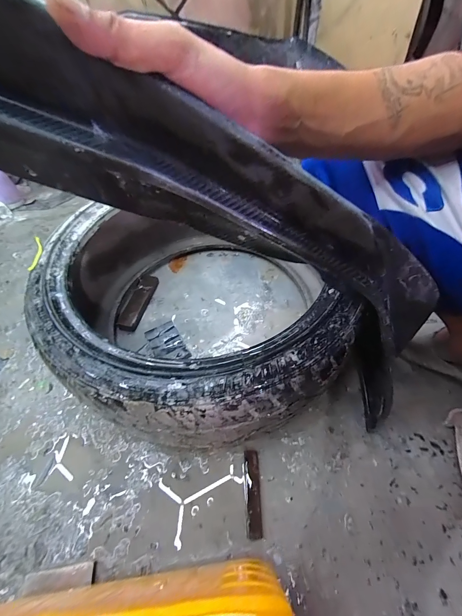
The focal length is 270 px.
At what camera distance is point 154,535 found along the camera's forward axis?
1.346 ft

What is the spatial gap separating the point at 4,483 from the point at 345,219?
0.656 meters

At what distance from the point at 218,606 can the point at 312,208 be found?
32.4 cm

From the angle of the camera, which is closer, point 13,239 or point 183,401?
point 183,401

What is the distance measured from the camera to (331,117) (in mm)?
220

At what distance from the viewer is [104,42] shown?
140mm

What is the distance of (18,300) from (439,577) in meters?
1.021

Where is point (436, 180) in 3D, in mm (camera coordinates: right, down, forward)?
(221, -137, 287)

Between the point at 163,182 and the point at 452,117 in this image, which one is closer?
the point at 163,182

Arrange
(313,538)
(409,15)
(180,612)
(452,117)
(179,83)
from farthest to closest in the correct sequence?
1. (409,15)
2. (313,538)
3. (452,117)
4. (180,612)
5. (179,83)

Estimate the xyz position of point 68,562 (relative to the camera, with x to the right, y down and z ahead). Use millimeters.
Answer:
(-238, 373, 391)

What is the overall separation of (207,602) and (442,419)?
19.73 inches

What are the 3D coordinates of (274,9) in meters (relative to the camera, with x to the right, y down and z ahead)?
(0.142, -0.979, 0.873)

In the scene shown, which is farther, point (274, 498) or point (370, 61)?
point (370, 61)

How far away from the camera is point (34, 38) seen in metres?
0.154

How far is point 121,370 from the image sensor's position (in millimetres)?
324

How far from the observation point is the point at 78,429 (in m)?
0.508

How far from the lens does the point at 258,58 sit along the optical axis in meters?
0.738

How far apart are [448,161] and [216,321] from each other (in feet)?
1.615

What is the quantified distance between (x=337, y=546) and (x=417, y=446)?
0.717ft

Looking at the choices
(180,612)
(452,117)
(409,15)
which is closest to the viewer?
(180,612)

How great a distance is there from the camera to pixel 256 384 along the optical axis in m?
0.315

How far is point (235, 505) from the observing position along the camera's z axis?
43.0 centimetres
